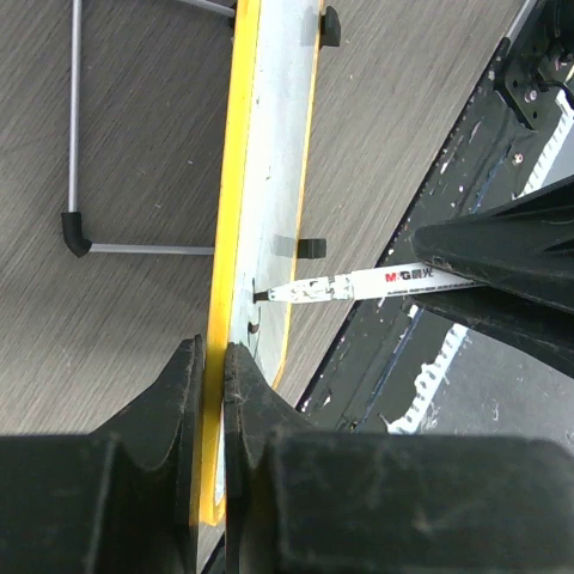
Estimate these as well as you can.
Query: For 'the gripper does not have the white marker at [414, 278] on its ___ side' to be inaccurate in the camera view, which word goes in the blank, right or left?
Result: Right.
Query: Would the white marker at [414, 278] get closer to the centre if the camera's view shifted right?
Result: Yes.
